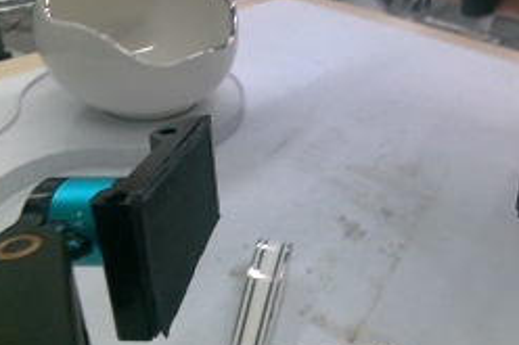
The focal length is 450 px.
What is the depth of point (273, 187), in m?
0.303
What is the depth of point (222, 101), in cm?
36.6
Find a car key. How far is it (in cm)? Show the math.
Location: (264, 281)
Endpoints: (239, 313), (271, 321)
Apparent size = sqrt((271 - 239)**2 + (321 - 313)**2) = 33 px
Real size ~ 1.5 cm
Depth = focal length * real size / apparent size = 450 * 1.5 / 33 = 20.5 cm
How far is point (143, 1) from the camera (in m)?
0.362
